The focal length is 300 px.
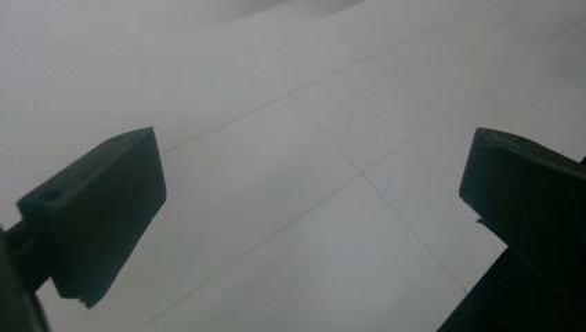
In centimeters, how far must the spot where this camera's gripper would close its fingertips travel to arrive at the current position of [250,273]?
10.9

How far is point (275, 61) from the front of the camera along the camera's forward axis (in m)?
0.279

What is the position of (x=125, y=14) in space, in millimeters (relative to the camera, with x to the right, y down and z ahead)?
(-156, -141, 277)

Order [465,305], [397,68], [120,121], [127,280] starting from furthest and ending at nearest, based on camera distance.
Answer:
[397,68] → [120,121] → [465,305] → [127,280]

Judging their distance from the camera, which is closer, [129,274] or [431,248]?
[129,274]

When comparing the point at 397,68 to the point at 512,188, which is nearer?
the point at 512,188

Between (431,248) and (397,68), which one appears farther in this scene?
(397,68)

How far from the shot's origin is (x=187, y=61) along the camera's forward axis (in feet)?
0.856

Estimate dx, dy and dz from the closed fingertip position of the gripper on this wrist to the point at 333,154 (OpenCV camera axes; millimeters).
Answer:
(28, -5, 131)

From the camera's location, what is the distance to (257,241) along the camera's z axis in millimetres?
195

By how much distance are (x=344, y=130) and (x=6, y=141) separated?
241 millimetres

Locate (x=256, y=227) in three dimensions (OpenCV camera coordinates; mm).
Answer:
(-24, 41, 199)

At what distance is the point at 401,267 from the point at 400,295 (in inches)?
0.71

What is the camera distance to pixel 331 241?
20.3 cm

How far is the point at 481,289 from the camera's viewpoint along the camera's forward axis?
0.670ft

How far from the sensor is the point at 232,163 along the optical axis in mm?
220

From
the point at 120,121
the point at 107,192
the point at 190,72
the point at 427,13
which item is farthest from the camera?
the point at 427,13

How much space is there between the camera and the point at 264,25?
301mm

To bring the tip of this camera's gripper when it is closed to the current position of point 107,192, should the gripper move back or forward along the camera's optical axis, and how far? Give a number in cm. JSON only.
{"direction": "back", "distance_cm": 4.4}

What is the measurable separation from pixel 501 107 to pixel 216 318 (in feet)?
1.049

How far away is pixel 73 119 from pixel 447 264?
0.938ft

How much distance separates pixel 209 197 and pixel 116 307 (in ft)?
0.264

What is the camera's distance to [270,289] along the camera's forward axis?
0.182 meters

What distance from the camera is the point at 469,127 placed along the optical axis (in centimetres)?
27.8

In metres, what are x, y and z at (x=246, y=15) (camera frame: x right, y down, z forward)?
(-0.047, -0.153, 0.304)

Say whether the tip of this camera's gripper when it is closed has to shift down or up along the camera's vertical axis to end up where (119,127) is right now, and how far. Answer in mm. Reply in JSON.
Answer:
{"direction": "up", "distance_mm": 23}

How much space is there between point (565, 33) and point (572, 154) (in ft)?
0.692
